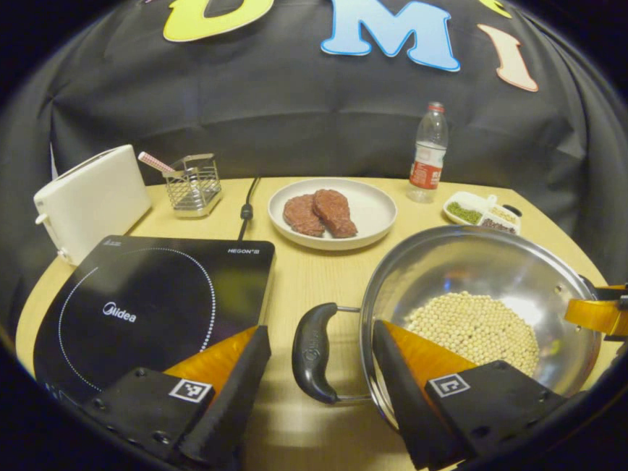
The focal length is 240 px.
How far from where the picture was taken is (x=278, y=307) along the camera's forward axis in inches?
9.58

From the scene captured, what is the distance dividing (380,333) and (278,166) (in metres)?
0.498

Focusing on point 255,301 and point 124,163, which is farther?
point 124,163

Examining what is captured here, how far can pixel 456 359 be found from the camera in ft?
0.268

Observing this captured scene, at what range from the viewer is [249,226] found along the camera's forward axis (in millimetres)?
373

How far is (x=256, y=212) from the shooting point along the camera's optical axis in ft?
1.340

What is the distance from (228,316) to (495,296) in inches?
11.47

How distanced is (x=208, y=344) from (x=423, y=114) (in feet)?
2.002

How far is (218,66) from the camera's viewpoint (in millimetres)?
348

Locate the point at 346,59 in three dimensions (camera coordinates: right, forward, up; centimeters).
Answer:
(7.0, 35.4, 42.8)

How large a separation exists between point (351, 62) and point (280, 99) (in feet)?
0.617

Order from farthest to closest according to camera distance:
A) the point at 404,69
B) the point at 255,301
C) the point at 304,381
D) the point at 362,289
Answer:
the point at 404,69
the point at 362,289
the point at 255,301
the point at 304,381

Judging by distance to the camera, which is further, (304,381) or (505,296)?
(505,296)

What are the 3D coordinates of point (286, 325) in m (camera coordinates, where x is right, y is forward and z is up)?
(-0.028, 0.225, -0.108)

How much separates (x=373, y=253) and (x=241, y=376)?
26.3cm

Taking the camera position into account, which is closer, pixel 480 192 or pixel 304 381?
pixel 304 381

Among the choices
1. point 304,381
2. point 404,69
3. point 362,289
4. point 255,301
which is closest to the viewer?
point 304,381

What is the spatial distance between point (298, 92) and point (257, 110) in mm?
101

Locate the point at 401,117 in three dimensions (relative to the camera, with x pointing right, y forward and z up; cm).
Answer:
(20.2, 44.2, 30.8)

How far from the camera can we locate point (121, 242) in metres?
0.242

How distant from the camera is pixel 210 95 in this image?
39.4 cm

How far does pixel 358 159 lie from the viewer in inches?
20.59

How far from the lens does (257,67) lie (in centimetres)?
36.2
